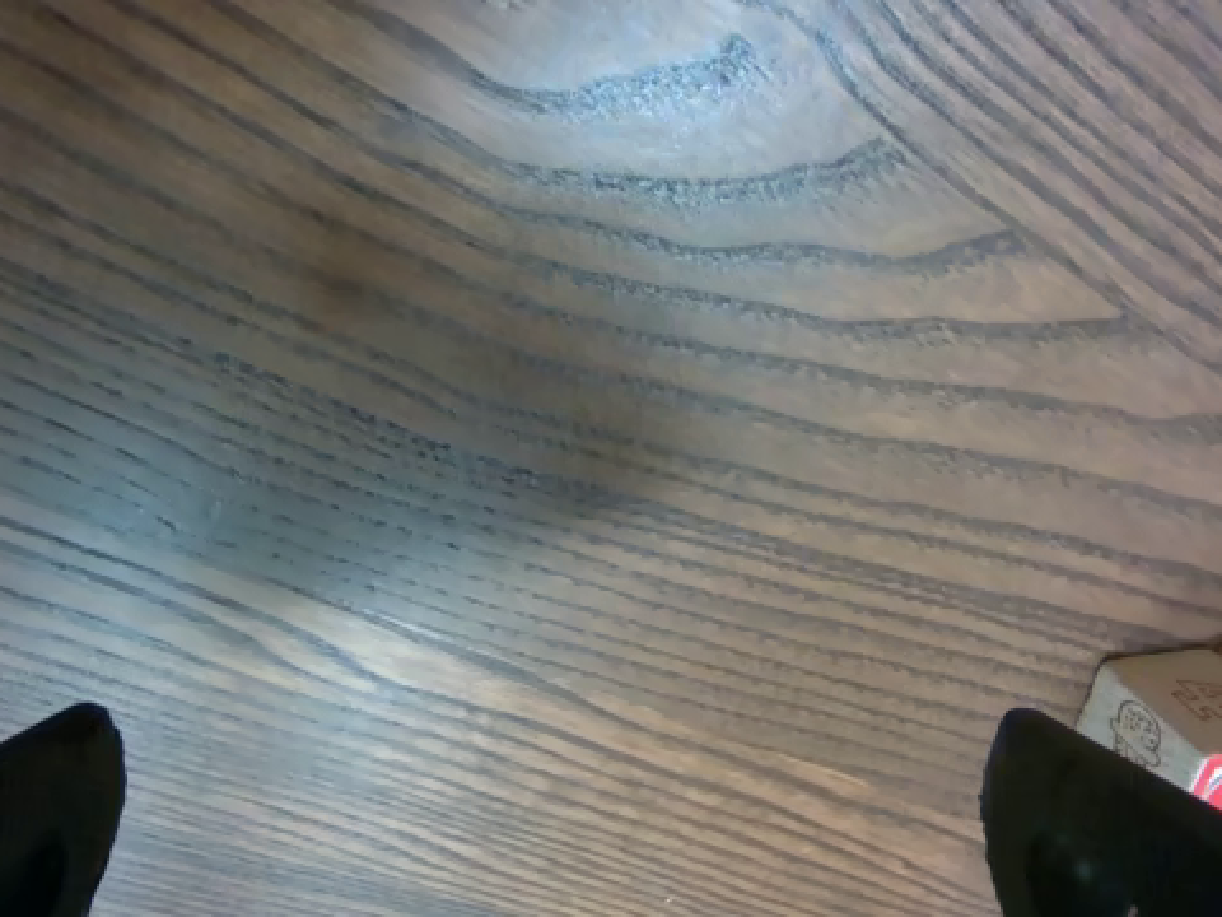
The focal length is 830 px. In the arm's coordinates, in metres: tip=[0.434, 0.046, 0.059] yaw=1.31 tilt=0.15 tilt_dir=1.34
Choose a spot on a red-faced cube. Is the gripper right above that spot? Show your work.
Red-faced cube: pixel (1179, 711)
Where the gripper would land: (483, 486)
Error right in the picture ≈ 0.153 m
Error up in the picture ≈ -0.057 m
Picture right, in the arm's axes = (cos(yaw), sin(yaw)) = (cos(1.31), sin(1.31)) = (0.258, 0.966)
Picture up, in the arm's axes = (-sin(yaw), cos(yaw)) = (-0.966, 0.258)
Move = error right × picture right + error up × picture up = 0.153 × (0.258, 0.966) + (-0.057) × (-0.966, 0.258) = (0.095, 0.133) m
Goal = tip + move = (0.434, 0.046) + (0.095, 0.133) = (0.529, 0.179) m
Distance to move = √(0.095² + 0.133²) = 0.163 m
Lined up (within 0.02 m)? 0.163 ≥ 0.02, so no
